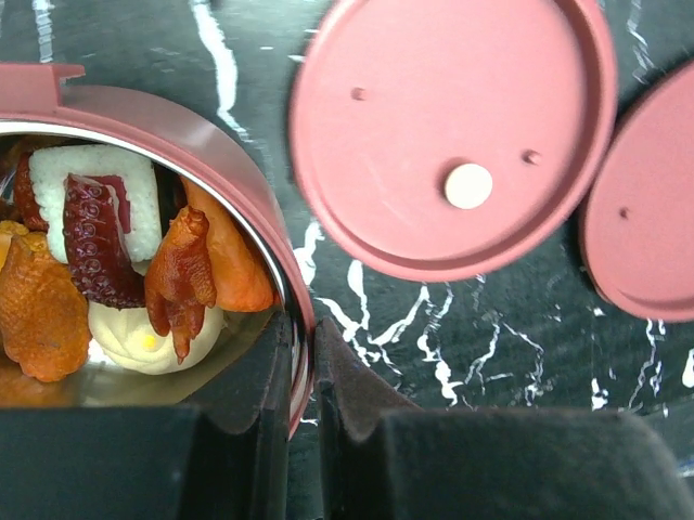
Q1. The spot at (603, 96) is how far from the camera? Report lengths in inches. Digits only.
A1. 8.5

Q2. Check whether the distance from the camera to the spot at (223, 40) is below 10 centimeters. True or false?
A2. False

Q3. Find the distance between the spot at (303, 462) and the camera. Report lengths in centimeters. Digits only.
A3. 29.0

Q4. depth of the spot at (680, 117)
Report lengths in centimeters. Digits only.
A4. 23.9

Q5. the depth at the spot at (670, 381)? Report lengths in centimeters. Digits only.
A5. 32.5

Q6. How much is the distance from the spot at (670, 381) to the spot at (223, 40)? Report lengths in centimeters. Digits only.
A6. 34.3

